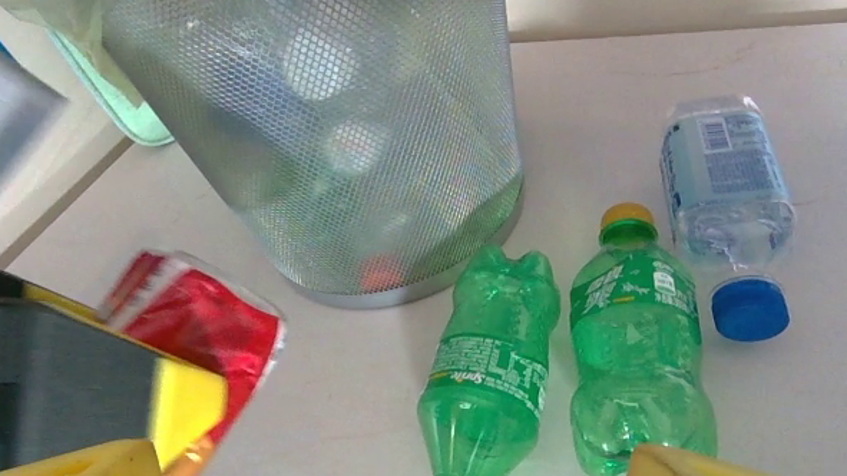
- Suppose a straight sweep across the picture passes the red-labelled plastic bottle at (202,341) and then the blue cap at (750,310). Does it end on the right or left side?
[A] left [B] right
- [B] right
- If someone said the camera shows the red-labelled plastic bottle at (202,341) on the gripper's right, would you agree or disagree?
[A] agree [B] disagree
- [B] disagree
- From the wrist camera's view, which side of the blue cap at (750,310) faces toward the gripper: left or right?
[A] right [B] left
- [B] left
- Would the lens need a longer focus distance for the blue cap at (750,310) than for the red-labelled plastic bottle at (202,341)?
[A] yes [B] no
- [A] yes
